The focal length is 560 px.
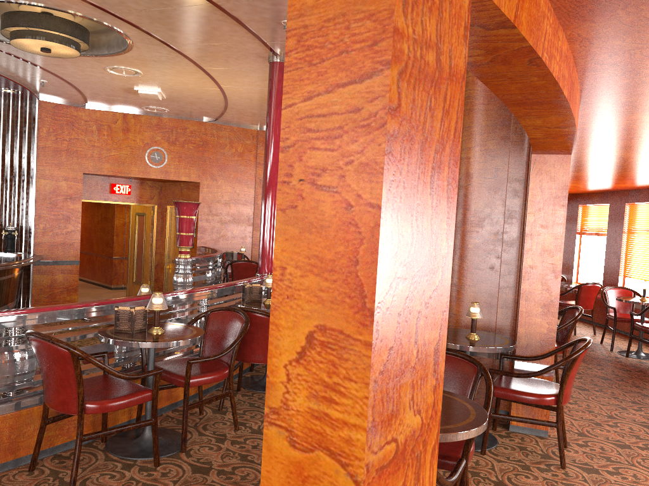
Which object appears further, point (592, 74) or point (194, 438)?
point (194, 438)

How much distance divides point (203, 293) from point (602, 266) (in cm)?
761

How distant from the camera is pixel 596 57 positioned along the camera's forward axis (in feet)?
7.95

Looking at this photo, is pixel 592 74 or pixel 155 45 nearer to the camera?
pixel 592 74

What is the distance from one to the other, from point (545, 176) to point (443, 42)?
315cm

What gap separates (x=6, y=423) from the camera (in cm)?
307

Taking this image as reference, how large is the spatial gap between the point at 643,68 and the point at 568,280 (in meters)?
8.47

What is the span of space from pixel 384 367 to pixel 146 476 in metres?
2.52

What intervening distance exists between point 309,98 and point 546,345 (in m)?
3.50

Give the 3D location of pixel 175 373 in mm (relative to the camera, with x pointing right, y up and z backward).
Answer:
(-947, -781, -3566)

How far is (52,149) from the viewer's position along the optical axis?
30.6 ft

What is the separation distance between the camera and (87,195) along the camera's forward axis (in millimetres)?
10261

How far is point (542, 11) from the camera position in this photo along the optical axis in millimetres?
1807

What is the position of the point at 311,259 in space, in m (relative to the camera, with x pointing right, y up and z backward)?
(-0.03, -0.02, -1.15)

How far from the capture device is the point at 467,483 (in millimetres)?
2929

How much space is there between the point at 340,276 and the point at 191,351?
142 inches

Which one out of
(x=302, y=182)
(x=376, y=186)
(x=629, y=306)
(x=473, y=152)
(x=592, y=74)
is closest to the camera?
(x=376, y=186)

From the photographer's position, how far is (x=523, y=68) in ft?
6.45

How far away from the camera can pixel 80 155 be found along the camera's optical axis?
9668 mm

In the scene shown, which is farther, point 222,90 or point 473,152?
point 222,90

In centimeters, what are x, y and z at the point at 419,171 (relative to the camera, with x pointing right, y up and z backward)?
(20, 16, -116)

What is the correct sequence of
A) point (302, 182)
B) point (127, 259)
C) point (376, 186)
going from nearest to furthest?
point (376, 186) → point (302, 182) → point (127, 259)

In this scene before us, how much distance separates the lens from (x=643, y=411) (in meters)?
4.88
